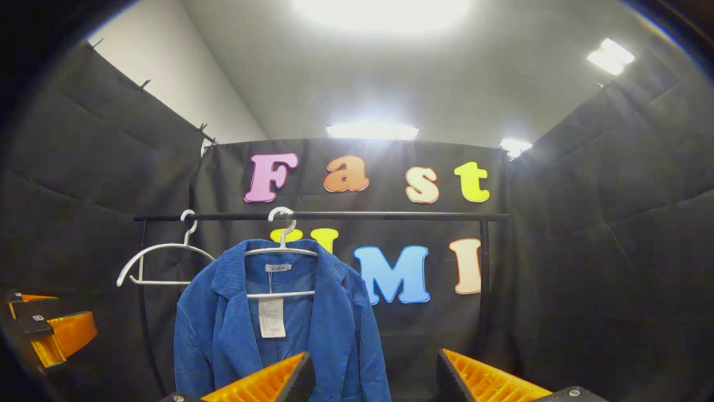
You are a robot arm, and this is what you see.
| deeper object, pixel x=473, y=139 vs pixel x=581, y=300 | pixel x=473, y=139 |
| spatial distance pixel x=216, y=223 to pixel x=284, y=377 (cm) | 120.3 |
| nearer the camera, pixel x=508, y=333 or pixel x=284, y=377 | pixel x=284, y=377 |
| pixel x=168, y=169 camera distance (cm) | 100.8 |
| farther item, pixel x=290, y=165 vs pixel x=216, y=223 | pixel x=290, y=165 |
